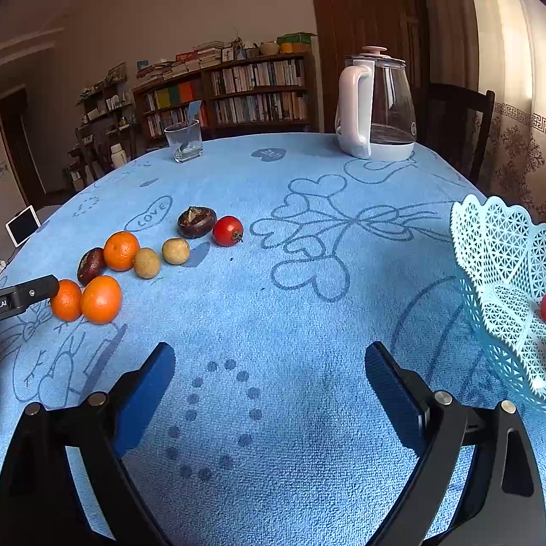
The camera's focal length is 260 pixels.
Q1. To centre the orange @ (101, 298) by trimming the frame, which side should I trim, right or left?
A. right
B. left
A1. A

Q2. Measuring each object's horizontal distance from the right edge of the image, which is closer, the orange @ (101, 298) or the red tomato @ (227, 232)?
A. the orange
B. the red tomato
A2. B

